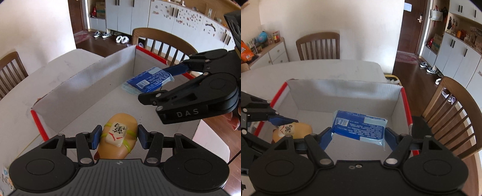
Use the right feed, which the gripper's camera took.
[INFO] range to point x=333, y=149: 236 mm
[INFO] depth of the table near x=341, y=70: 458 mm
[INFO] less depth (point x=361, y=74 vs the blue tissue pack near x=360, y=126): the blue tissue pack near x=360, y=126
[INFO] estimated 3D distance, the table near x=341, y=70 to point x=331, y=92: 229 mm
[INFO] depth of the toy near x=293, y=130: 149 mm
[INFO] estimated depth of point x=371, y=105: 277 mm
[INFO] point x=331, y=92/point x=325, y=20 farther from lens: point x=325, y=20
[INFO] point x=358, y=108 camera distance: 291 mm
